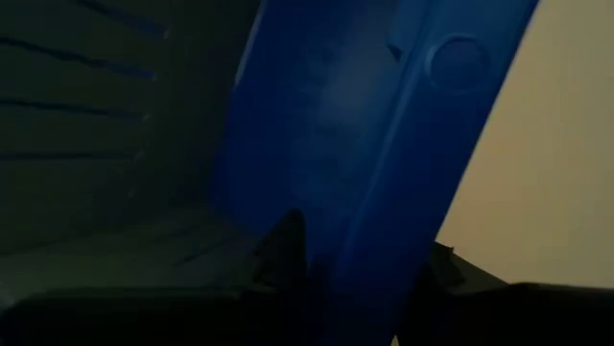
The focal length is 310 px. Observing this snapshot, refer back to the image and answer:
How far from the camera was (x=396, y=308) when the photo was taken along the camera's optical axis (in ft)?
0.234

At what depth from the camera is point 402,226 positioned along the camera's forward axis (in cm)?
6.8

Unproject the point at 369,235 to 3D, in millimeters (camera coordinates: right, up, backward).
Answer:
(13, -14, -69)

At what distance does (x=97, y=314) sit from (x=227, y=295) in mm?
15

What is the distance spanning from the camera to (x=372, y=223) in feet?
0.223

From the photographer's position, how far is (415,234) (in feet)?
0.223

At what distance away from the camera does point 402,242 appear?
6.9 cm

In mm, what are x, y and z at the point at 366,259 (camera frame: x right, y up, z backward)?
(12, -19, -69)

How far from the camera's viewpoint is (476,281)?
2.45 inches

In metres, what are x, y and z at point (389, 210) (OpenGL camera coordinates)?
(0.017, -0.008, -0.068)

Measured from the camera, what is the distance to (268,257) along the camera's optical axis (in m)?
0.071

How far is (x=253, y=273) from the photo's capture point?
2.53 inches

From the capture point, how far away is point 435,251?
7.4cm
